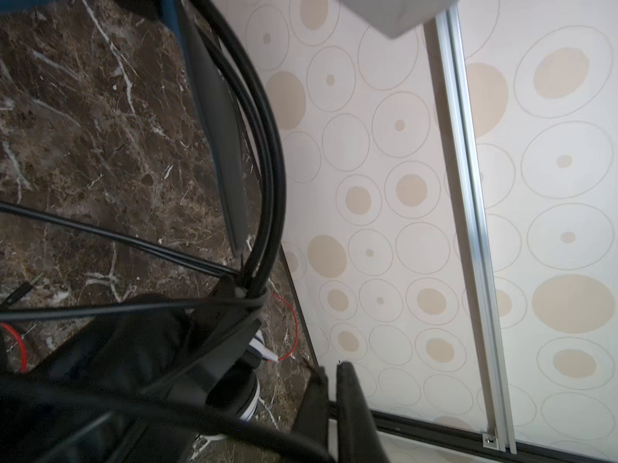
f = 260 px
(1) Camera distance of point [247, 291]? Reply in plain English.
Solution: It's roughly 13.0cm from the lens.
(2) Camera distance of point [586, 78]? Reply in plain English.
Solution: It's roughly 31.2cm from the lens.
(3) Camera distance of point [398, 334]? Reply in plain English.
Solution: It's roughly 58.5cm from the lens.
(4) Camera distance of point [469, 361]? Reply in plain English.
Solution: It's roughly 51.7cm from the lens.
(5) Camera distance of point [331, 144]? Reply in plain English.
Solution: It's roughly 52.9cm from the lens.
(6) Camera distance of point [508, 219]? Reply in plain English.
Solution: It's roughly 40.6cm from the lens.
